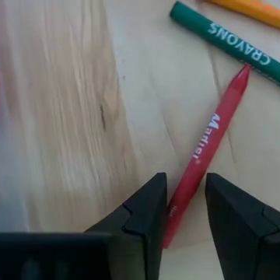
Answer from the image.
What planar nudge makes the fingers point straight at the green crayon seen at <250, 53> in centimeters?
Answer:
right: 2.4 / up: 5.5
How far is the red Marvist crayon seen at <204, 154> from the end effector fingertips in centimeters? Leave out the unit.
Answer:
2.0
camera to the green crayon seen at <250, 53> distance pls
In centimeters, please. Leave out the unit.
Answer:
9.9
